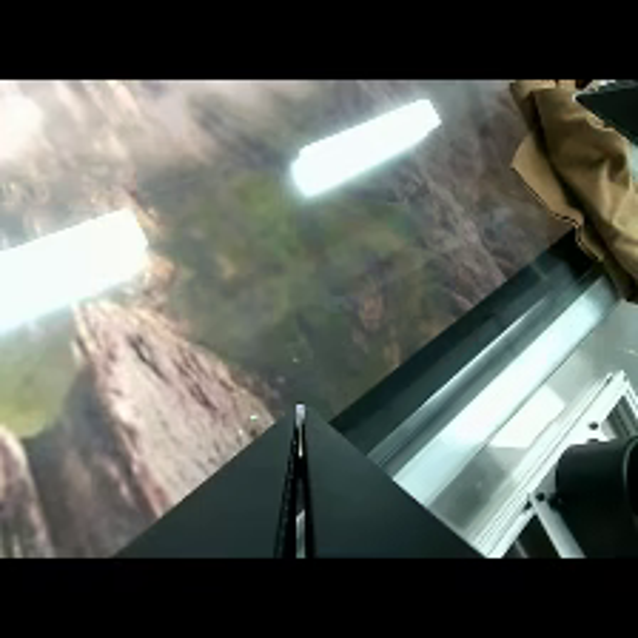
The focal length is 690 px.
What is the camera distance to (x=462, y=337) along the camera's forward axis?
2.226 ft

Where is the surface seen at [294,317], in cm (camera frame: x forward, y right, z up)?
(55.8, -0.2, 1.0)

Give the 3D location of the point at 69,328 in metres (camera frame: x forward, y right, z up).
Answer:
(0.448, -0.149, 0.001)

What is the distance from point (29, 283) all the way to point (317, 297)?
0.768ft

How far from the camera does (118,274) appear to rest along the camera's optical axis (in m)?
0.477

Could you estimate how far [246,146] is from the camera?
1.868 feet

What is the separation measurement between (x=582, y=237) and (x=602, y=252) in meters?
0.036

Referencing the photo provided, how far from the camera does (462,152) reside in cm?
74.7

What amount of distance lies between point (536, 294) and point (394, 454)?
11.56 inches

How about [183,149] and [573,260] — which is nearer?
[183,149]

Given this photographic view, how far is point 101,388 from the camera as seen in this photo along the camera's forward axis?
451mm

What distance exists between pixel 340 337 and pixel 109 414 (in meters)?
0.214

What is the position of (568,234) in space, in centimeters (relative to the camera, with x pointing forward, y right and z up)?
(83.1, 32.9, 11.6)

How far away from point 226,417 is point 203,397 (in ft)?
0.076

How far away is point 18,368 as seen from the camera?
1.387 feet

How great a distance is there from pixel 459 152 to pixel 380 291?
0.224 metres

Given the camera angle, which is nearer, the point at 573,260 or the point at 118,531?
the point at 118,531

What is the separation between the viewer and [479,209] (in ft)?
2.429

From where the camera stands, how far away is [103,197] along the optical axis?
48.4cm

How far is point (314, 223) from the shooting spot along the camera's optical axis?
23.48 inches
